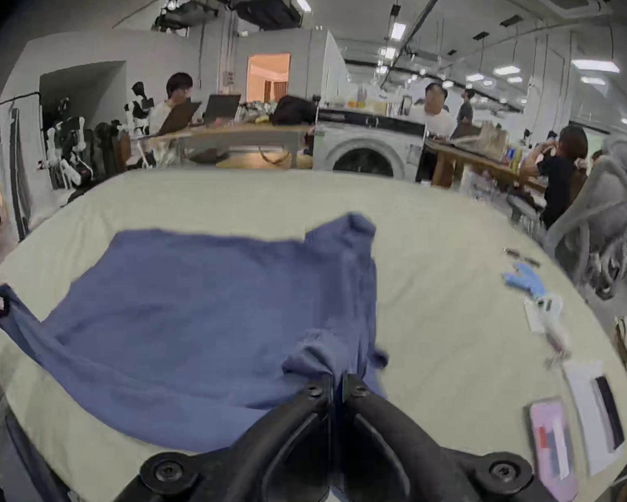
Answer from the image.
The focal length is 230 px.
Depth estimate for the point at 498,258, please. 0.455 m.
How far does the camera sit from the point at 236,200? 0.628 m.
Which of these two is further from the camera: the point at 494,147, the point at 393,312? The point at 494,147.
